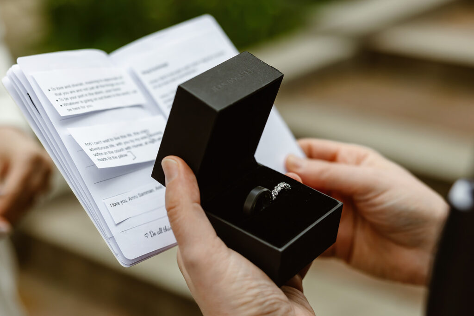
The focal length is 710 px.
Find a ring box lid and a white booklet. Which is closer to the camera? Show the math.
Ring box lid: pixel (220, 121), depth ≈ 36.3 cm
White booklet: pixel (125, 124), depth ≈ 43.9 cm
Depths: 36.3 < 43.9
Closer to the camera: ring box lid
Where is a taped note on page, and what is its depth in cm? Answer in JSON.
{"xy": [89, 89], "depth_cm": 43.5}
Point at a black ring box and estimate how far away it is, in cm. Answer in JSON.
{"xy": [235, 171], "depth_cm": 41.4}
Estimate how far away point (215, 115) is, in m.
0.358
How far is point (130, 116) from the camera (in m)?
0.447
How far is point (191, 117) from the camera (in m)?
0.369
